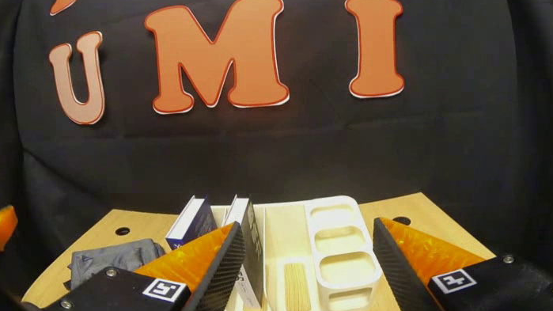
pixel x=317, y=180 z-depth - 0.712 m
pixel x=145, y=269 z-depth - 0.093 m
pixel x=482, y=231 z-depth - 0.746 m
